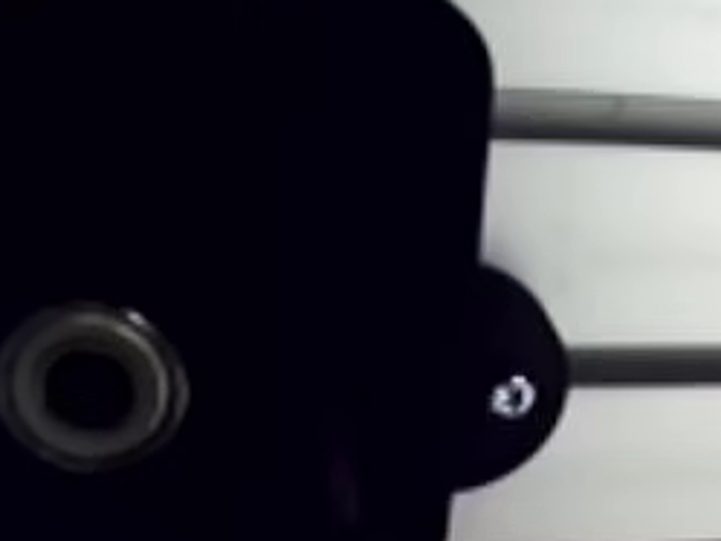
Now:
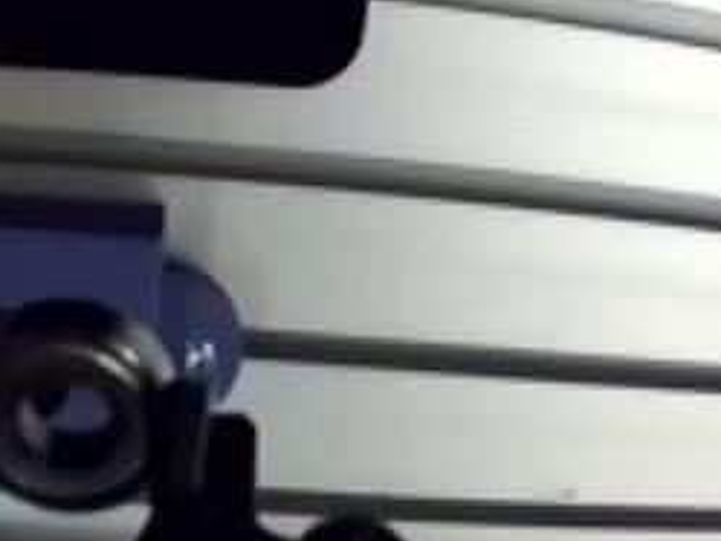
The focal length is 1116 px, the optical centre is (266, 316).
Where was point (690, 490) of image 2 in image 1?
out of view
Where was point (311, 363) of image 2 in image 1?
out of view
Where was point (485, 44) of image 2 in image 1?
out of view
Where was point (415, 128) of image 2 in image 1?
out of view
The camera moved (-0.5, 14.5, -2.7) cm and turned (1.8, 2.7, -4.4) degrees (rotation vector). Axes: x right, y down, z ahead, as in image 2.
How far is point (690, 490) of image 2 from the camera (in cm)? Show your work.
Same point in image 1: out of view, so can't triangulate
Estimated depth ≈ 32.4 cm
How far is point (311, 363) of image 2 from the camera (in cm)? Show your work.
Same point in image 1: out of view, so can't triangulate
Estimated depth ≈ 30.3 cm
